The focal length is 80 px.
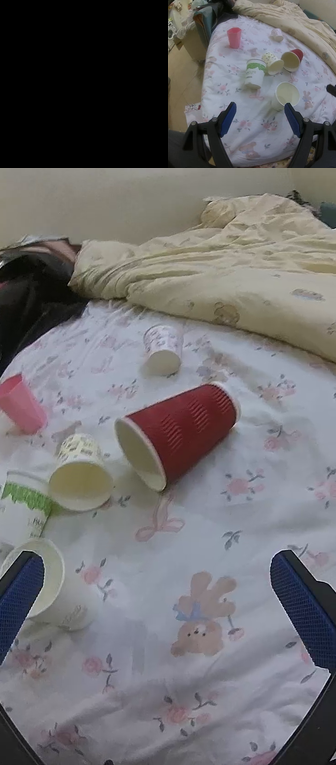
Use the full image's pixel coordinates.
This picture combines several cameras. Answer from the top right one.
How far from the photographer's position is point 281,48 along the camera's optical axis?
15.23 inches

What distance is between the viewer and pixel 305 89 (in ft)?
0.912

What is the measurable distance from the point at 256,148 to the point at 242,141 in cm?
4.6

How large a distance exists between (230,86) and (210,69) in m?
0.112

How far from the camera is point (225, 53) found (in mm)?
334

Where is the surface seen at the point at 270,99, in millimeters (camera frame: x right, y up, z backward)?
(62, -53, -257)

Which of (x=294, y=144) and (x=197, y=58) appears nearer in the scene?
(x=294, y=144)

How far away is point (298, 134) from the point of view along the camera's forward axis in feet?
0.187

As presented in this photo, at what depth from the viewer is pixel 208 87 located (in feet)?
0.820

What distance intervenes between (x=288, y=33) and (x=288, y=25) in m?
0.068

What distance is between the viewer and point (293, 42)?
1.334 ft

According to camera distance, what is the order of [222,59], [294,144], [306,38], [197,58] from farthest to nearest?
[197,58]
[306,38]
[222,59]
[294,144]

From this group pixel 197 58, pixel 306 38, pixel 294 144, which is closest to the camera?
pixel 294 144

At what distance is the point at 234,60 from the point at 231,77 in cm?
8.7

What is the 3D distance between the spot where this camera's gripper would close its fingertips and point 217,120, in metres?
0.076

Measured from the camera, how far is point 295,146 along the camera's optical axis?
6.60 inches

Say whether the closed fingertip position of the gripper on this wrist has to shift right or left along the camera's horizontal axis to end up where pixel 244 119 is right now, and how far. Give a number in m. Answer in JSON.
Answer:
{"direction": "left", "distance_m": 0.038}

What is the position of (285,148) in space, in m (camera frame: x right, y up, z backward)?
(0.095, -0.197, -0.167)

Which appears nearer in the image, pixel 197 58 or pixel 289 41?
pixel 289 41

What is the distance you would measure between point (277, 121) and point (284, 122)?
0.078ft

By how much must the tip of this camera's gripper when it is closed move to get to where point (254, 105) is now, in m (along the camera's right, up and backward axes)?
(-0.008, -0.035, -0.111)

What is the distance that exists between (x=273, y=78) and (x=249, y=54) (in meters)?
0.152

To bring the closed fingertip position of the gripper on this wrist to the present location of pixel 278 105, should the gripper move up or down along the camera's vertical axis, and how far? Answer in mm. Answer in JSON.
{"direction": "down", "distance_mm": 24}

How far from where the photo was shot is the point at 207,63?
0.301m

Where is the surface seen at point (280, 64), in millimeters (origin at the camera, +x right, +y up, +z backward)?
(100, 72, -268)

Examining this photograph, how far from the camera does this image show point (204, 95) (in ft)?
0.782

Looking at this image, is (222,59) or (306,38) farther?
(306,38)
